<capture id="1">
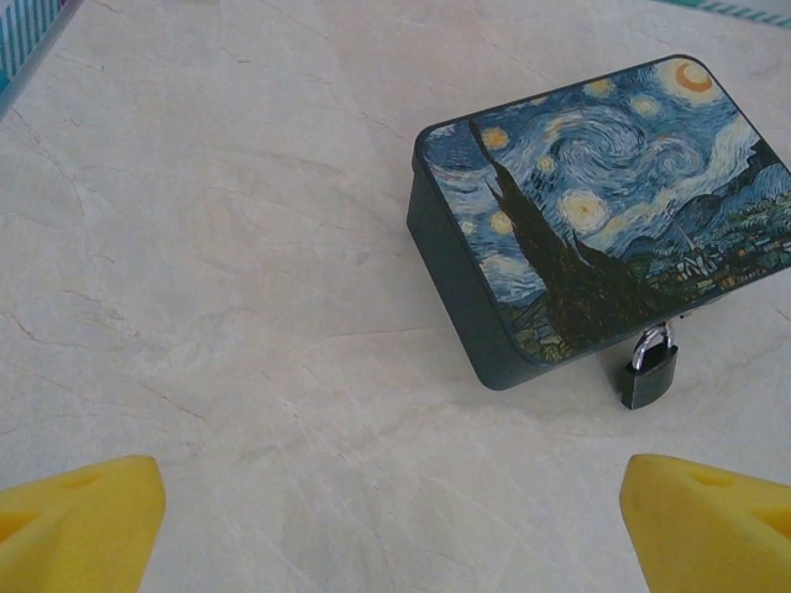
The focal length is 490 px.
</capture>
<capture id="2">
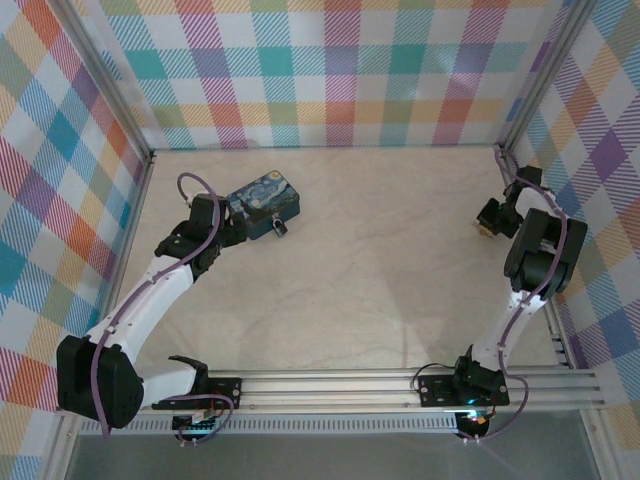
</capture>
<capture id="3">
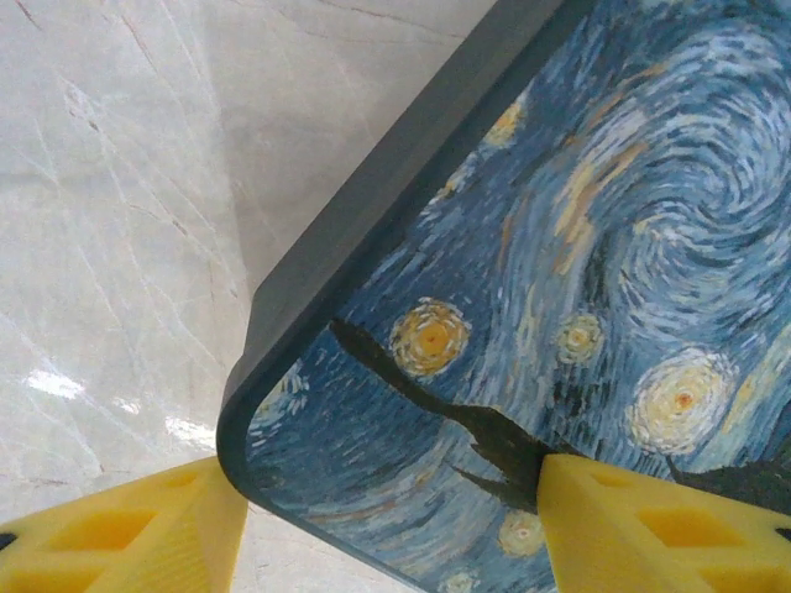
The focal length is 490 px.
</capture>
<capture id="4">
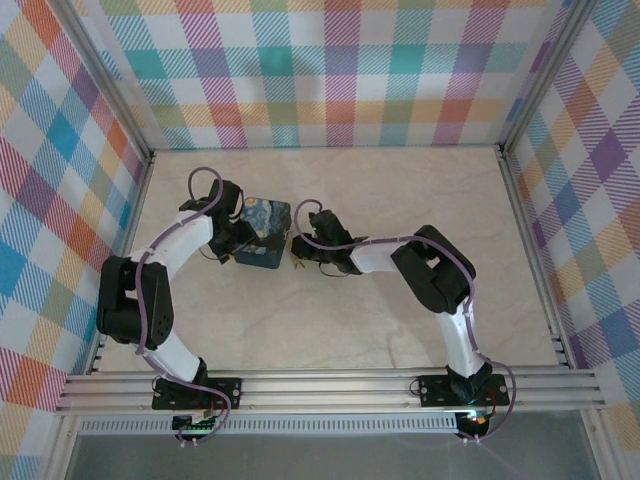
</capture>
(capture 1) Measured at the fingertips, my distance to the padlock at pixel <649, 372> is 20.3 centimeters.
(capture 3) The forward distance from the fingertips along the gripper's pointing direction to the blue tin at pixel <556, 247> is 0.6 centimeters.
